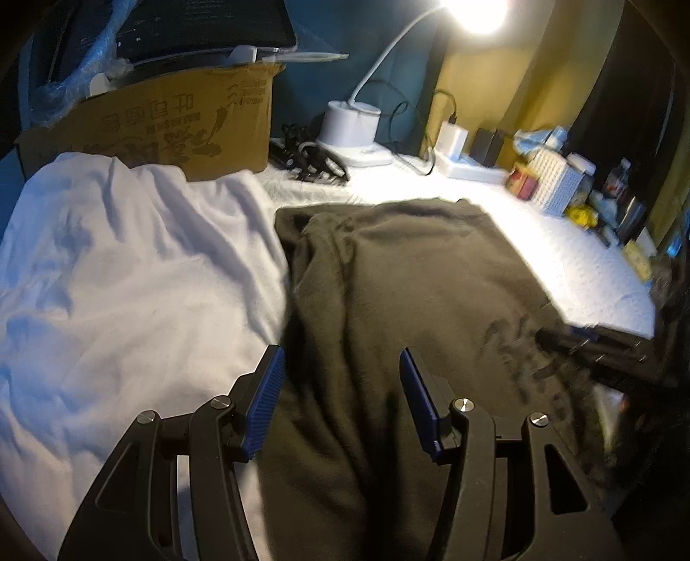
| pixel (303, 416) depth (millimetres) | 108 |
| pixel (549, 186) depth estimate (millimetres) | 358 |
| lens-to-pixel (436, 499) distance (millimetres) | 88 |
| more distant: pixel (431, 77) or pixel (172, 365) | pixel (431, 77) |
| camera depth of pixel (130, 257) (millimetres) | 118 |
